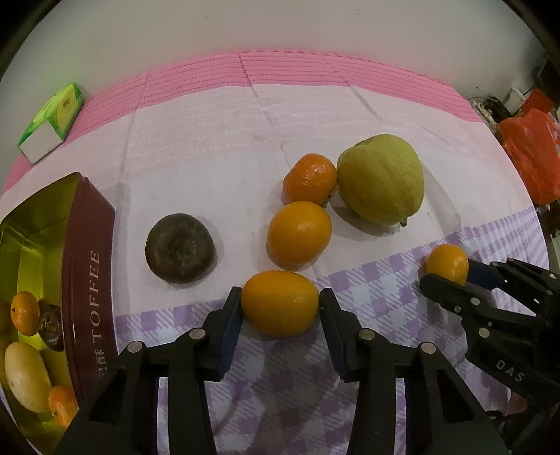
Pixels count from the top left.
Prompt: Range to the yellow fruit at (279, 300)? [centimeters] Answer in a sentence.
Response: Along the camera's viewing axis, the yellow fruit at (279, 300) is 9.9 centimeters out.

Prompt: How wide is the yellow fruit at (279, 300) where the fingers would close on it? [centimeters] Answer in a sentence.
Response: A gripper closing on the yellow fruit at (279, 300) needs an opening of about 3.9 centimeters.

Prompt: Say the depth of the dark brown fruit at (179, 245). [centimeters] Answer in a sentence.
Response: The dark brown fruit at (179, 245) has a depth from the camera of 11.0 centimeters.

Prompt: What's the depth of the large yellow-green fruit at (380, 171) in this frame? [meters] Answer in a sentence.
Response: The large yellow-green fruit at (380, 171) has a depth from the camera of 0.113 meters.

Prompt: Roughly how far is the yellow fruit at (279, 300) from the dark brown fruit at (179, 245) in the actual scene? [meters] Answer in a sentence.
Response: The estimated distance from the dark brown fruit at (179, 245) to the yellow fruit at (279, 300) is 0.062 meters.

